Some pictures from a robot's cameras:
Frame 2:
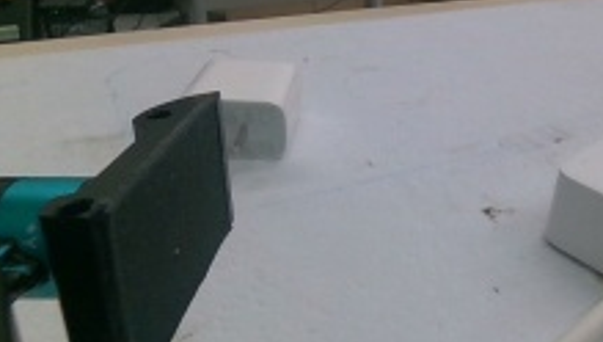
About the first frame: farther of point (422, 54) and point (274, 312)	Point (422, 54)
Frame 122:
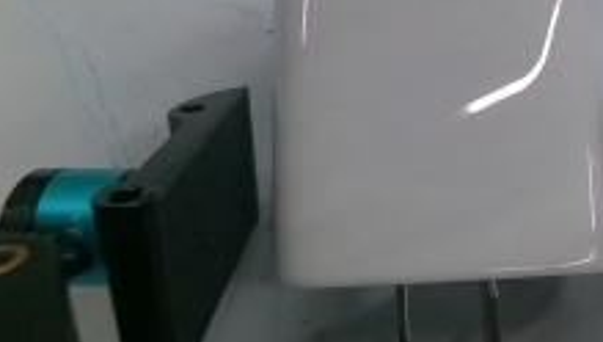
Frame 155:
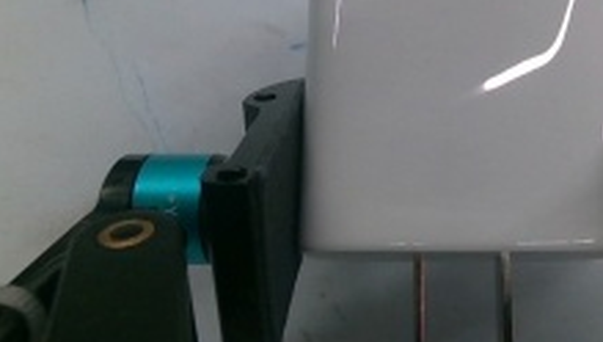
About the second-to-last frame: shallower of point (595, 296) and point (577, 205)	Point (577, 205)
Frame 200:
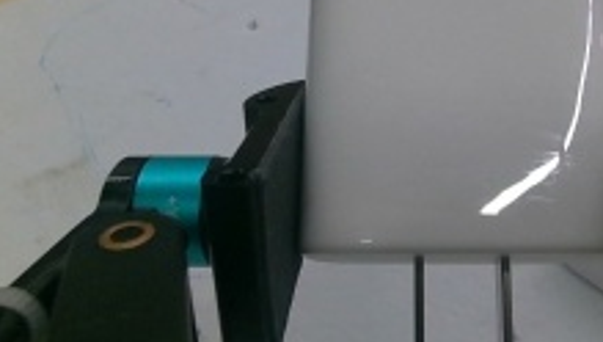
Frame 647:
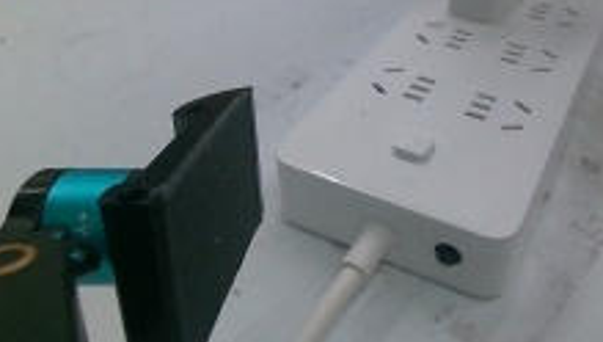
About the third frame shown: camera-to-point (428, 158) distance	8.4 centimetres
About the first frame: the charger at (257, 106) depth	25.3 centimetres
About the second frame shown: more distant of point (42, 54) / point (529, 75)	Point (42, 54)
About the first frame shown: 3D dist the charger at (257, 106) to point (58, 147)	9.2 centimetres
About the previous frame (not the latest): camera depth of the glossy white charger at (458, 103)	9.0 centimetres
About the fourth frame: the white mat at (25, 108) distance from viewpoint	28.5 centimetres
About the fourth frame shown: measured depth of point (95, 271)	6.9 centimetres
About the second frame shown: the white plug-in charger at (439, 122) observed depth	8.1 centimetres
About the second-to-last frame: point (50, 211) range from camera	25.0 centimetres
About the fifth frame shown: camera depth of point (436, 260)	19.0 centimetres
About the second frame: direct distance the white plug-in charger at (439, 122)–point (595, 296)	4.4 centimetres
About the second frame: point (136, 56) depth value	11.7 centimetres
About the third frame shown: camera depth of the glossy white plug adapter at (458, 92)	8.5 centimetres
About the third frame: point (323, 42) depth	9.2 centimetres
